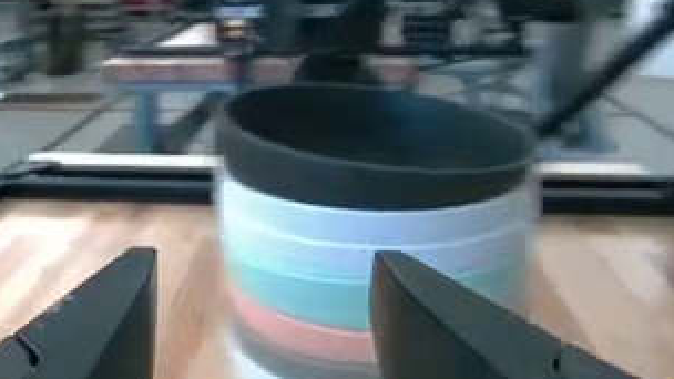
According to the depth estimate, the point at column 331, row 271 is 301mm from the camera.
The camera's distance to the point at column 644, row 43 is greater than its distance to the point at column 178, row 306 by 177mm.
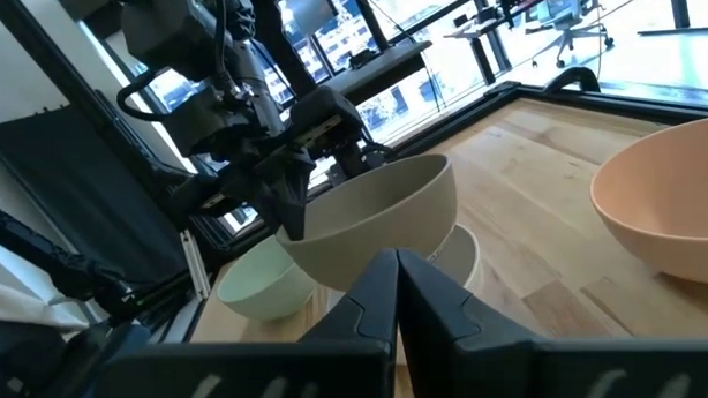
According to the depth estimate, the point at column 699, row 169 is 315mm from the camera.
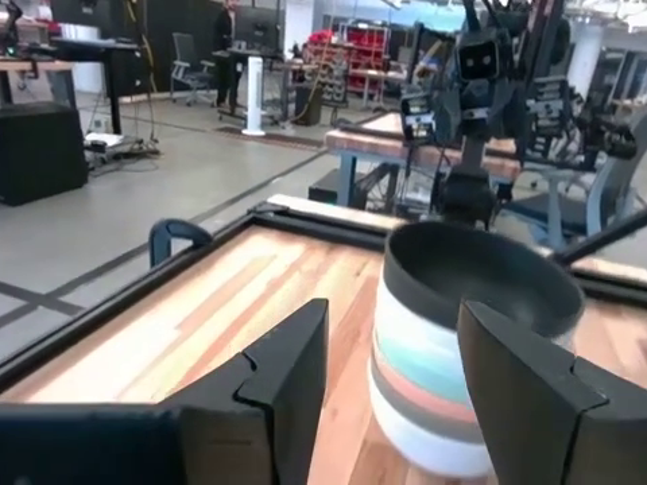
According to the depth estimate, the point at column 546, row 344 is 78mm from the camera.
